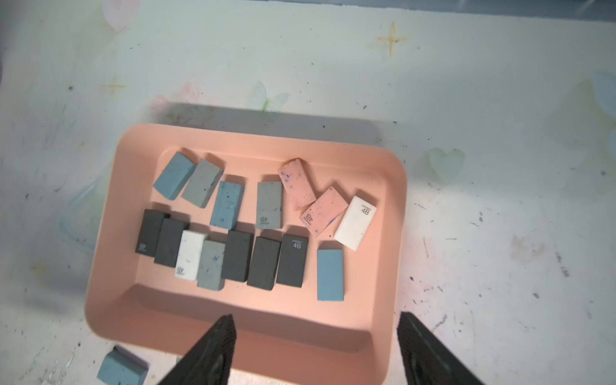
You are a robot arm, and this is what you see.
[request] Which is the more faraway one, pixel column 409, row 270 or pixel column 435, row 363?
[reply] Pixel column 409, row 270
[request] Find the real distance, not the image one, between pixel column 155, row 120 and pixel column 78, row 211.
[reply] 13.6cm
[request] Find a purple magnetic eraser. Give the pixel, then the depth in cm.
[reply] No purple magnetic eraser in view
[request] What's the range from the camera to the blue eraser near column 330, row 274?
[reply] 20.6cm
